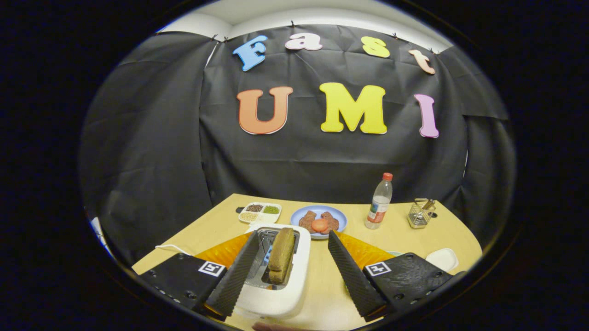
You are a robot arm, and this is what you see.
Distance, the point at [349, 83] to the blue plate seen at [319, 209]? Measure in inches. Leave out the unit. 30
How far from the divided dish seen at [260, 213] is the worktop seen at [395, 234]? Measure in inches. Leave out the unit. 21
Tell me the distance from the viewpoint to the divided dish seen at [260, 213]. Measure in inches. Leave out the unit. 22
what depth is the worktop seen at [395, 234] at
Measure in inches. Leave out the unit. 16
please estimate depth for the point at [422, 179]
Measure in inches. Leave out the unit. 28
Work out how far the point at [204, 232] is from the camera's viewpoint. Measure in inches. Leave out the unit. 16
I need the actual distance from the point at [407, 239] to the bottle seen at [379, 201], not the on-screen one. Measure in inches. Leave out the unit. 8
